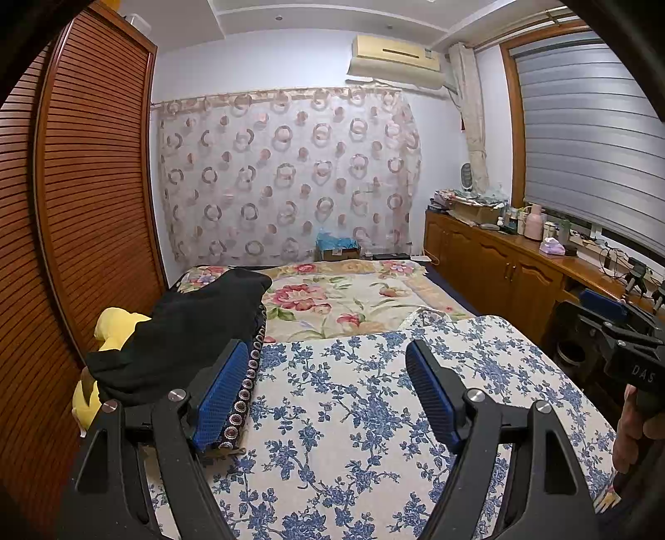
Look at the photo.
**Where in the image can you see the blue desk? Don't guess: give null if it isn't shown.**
null

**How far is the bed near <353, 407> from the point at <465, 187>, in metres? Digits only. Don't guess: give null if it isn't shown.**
2.37

